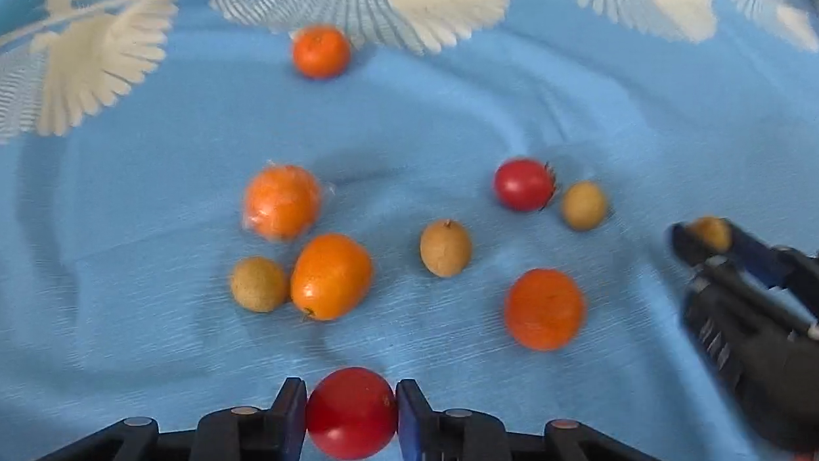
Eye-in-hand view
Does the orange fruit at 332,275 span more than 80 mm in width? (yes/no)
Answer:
no
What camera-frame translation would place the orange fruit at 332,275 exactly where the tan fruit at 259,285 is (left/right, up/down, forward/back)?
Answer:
left 34 mm, down 4 mm, forward 10 mm
